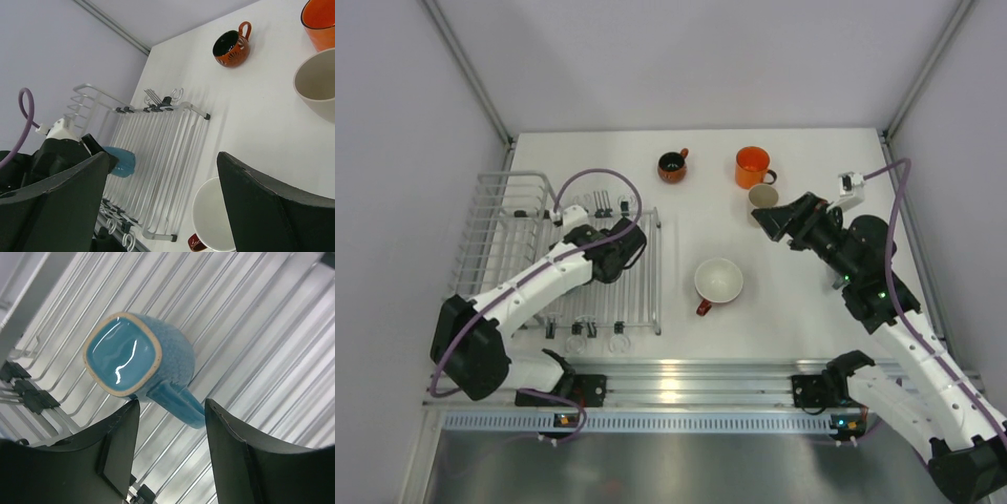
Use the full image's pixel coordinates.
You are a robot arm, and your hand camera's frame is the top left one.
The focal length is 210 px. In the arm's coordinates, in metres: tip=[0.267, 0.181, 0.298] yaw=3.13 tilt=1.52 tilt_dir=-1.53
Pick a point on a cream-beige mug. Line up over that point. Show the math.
Cream-beige mug: pixel (319, 84)
Going straight down, the gripper lands at: (292, 217)
Error right in the image ~ 0.113 m
Error up in the image ~ 0.162 m
Image right, in the arm's axes = (cos(yaw), sin(yaw)) = (cos(3.13), sin(3.13)) = (-1.000, 0.012)
Image up, in the arm's axes = (-sin(yaw), cos(yaw)) = (-0.012, -1.000)
Move = error right * image right + error up * image up = 0.113 * (-1.000, 0.012) + 0.162 * (-0.012, -1.000) = (-0.115, -0.161) m
Target = tip + move = (0.267, 0.181) + (-0.115, -0.161) = (0.152, 0.020) m
Distance to move = sqrt((-0.115)**2 + (-0.161)**2) = 0.198 m
Lined up before the move (within 0.02 m)? 0.198 >= 0.02, so no
